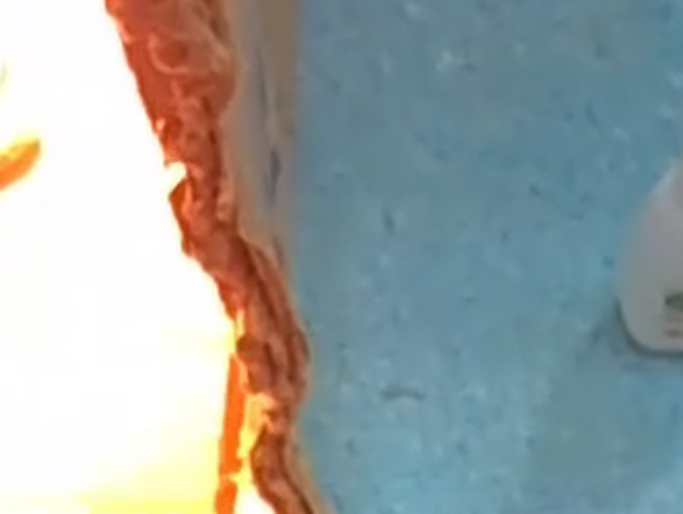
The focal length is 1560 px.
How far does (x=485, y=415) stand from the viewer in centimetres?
34.2

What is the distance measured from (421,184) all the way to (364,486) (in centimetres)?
7.7

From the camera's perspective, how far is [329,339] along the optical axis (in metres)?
0.354

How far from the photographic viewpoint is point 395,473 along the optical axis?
0.336m

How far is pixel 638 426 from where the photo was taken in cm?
33.6

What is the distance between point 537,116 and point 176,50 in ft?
0.723

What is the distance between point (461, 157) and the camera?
0.378 metres

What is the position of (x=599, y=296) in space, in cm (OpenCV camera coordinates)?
(5.9, 0.9, 35.3)

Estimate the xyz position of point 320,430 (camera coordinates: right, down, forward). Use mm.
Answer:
(-4, 37, 343)

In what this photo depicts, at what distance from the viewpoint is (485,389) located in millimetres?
345

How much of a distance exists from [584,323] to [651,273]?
0.029 metres

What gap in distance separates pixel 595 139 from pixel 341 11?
0.075 metres

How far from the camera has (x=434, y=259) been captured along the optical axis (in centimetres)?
36.4

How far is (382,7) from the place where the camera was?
15.86 inches

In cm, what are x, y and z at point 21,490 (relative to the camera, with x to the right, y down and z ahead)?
(-6.6, 4.8, 33.4)

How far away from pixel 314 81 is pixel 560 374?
10.0cm

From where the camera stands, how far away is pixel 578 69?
0.389 meters
